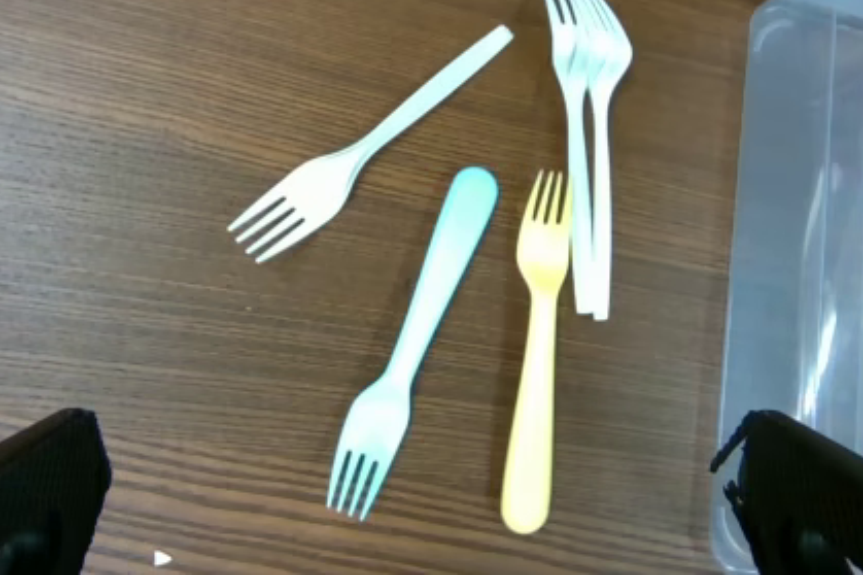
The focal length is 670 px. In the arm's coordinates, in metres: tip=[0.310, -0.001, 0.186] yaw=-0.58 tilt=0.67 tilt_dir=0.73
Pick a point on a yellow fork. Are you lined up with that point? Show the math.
Yellow fork: at (544, 225)
Spot straight below the gripper: (332, 367)
Offset right in the image: about 0.097 m
Offset up in the image: about 0.065 m
Image right, in the arm's axes = (cos(yaw), sin(yaw)) = (cos(-0.58), sin(-0.58)) = (0.836, -0.548)
Image up, in the arm's axes = (-sin(yaw), cos(yaw)) = (0.548, 0.836)
Move = offset right * image right + offset up * image up = 0.097 * (0.836, -0.548) + 0.065 * (0.548, 0.836) = (0.117, 0.001) m
Target = tip + move = (0.310, -0.001) + (0.117, 0.001) = (0.427, 0.000) m
Distance to move = sqrt(0.117^2 + 0.001^2) = 0.117 m
Lined up (within 0.02 m)? 0.117 >= 0.02, so no
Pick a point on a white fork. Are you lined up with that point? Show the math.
White fork: at (293, 211)
Spot straight below the gripper: (332, 367)
Offset right in the image: about -0.019 m
Offset up in the image: about 0.067 m
Image right, in the arm's axes = (cos(yaw), sin(yaw)) = (cos(-0.58), sin(-0.58)) = (0.836, -0.548)
Image up, in the arm's axes = (-sin(yaw), cos(yaw)) = (0.548, 0.836)
Move = offset right * image right + offset up * image up = -0.019 * (0.836, -0.548) + 0.067 * (0.548, 0.836) = (0.021, 0.066) m
Target = tip + move = (0.310, -0.001) + (0.021, 0.066) = (0.331, 0.065) m
Distance to move = sqrt(0.021^2 + 0.066^2) = 0.069 m
Lined up (within 0.02 m)? 0.069 >= 0.02, so no
